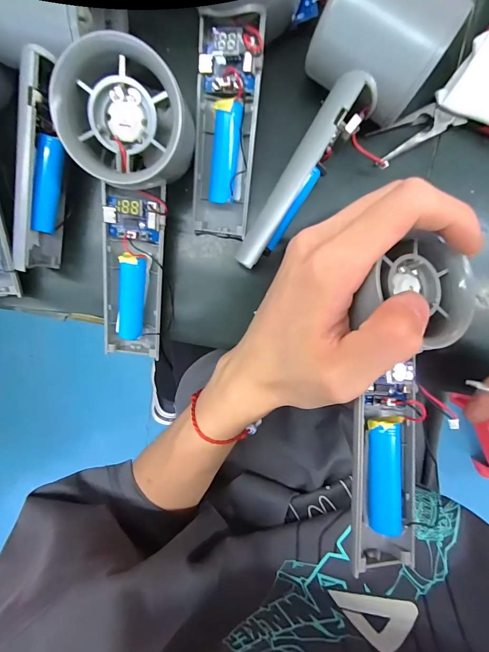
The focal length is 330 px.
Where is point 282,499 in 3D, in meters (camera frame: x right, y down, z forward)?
(0.034, 0.153, 0.292)

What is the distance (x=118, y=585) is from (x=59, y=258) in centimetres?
18.6

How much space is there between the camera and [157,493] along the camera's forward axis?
0.777 ft

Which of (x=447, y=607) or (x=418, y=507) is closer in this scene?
(x=447, y=607)

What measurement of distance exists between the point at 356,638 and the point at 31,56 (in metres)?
0.367

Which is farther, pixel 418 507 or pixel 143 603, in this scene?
pixel 418 507

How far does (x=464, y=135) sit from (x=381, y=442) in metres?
0.191

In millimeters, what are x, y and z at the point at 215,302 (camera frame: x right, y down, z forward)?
(-19, -16, 225)

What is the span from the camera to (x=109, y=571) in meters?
0.173

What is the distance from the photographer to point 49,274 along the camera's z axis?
0.705 ft

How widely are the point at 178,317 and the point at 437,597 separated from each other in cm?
26.6

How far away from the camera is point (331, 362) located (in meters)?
0.136

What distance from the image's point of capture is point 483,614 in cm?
21.7

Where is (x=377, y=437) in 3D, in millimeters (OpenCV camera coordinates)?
(64, 53, 159)

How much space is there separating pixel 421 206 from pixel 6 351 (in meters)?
1.169

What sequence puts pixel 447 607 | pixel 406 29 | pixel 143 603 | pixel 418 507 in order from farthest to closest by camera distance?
1. pixel 418 507
2. pixel 447 607
3. pixel 143 603
4. pixel 406 29

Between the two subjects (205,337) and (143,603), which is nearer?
(143,603)

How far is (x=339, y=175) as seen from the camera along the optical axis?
0.213 metres

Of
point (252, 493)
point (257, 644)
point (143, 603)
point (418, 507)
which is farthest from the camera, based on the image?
point (252, 493)

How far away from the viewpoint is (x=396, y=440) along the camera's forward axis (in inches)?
6.20

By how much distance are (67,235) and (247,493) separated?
0.851ft

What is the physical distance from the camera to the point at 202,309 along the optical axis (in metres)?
0.224

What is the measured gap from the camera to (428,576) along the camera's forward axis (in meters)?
0.243
